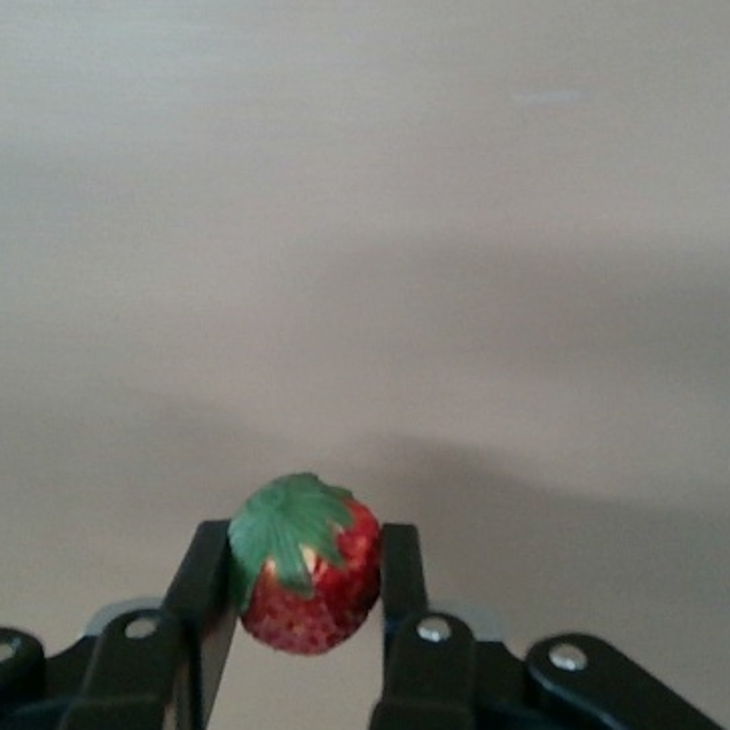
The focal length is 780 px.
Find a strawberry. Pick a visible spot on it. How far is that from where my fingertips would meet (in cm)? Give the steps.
Where the fingertips would meet: pixel (311, 570), depth: about 16.4 cm
Strawberry: pixel (302, 535), depth: about 14.2 cm
Ahead = object depth - fingertip depth = 14.2 - 16.4 = -2.2 cm
Right of the fingertips: about 0.0 cm
Down from the fingertips: about -1.4 cm
Straight-line distance = sqrt(ahead^2 + right^2 + down^2) = sqrt((-2.2)^2 + 0.0^2 + (-1.4)^2) = 2.6 cm
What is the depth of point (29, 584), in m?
0.24
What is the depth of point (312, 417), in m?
0.22
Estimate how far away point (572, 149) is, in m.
0.20
